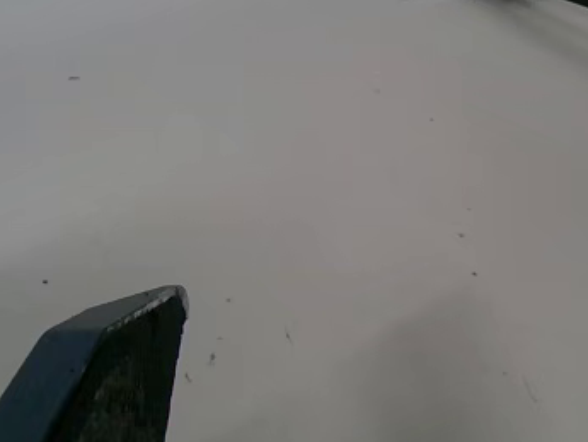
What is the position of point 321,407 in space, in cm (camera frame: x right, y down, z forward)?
(0.5, 3.6, 13.0)

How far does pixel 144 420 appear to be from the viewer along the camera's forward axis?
8.4 cm

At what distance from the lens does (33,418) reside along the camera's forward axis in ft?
0.206

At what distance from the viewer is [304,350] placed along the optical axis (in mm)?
138

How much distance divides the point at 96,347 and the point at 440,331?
89 mm

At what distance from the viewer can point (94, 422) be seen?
6.9cm

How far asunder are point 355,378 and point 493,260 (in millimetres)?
47

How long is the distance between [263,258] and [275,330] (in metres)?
0.020

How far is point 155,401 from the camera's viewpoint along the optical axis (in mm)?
89

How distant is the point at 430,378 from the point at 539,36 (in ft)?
0.457

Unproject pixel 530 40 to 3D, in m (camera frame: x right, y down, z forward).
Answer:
(0.079, -0.061, 0.220)

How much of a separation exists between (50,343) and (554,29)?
20.6cm

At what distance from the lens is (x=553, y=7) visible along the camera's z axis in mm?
234

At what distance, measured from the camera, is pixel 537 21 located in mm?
227

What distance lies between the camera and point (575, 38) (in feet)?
0.729

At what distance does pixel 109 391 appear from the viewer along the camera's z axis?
0.073 meters

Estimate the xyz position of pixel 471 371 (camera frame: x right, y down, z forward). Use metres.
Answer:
(0.037, 0.031, 0.136)
